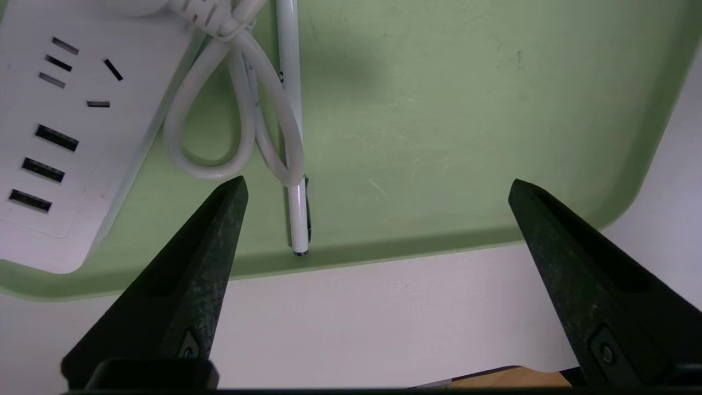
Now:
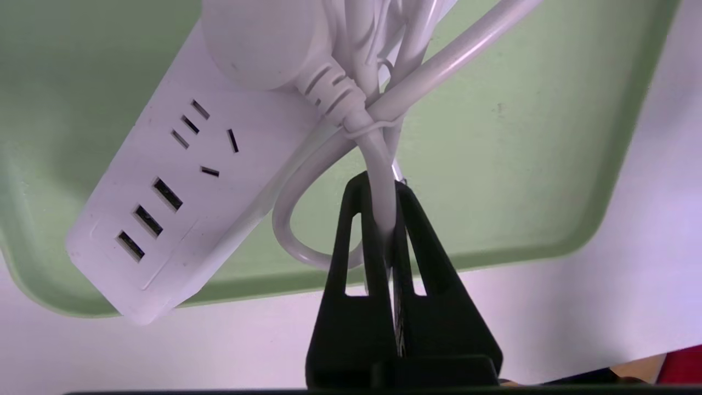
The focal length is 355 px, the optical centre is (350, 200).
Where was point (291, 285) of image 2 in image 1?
[278, 265]
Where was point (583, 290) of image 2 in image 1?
hidden
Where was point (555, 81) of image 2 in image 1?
[588, 23]
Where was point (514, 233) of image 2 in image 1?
hidden
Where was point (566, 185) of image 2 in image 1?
[596, 150]
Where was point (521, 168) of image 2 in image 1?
[544, 130]
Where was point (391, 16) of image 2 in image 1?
out of view
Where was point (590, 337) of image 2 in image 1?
hidden
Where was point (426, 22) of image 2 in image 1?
out of view
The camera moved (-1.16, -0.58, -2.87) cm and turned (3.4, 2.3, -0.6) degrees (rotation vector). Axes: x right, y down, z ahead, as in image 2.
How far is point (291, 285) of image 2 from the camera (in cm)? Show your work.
Match in image 1: (278, 265)
Lens distortion: small
Corrected for the turn = (278, 265) rotated by (-3.4, -2.3, 0.6) degrees = (261, 287)
Disparity in x = 261 - 291 = -30 px
Pixels from centre = 261 - 350 = -89 px
Depth = (focal length * move right - pixels from centre * move ahead) / disparity = (355 * (-1.16) - (-89) * (-2.87)) / (-30) = (-411.8 - 255.43) / (-30) = -667.23 / (-30) = 22.2 cm
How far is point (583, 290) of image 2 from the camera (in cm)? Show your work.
Match in image 1: hidden, so can't triangulate
Depth ≈ 32.3 cm
